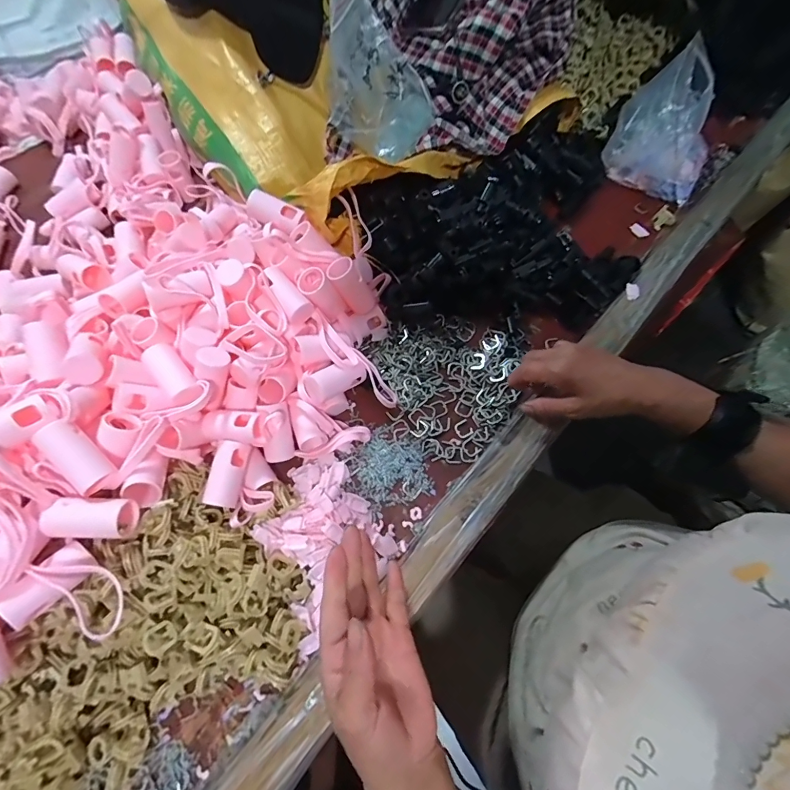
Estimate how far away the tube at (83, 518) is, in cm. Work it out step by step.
Endpoints: (39, 517), (139, 517)
Actual size ≈ 8.3 cm
Apparent size = 139 - 39 = 100 px
Focal length ≈ 410 px
Depth = focal length × actual size / apparent size = 410 × 8.3 / 100 = 34.0 cm
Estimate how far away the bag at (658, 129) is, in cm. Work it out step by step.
Endpoints: (698, 33), (629, 187)
Actual size ≈ 22.1 cm
Apparent size = √((698 - 629)² + (187 - 33)²) = 169 px
Depth = focal length × actual size / apparent size = 410 × 22.1 / 169 = 53.6 cm
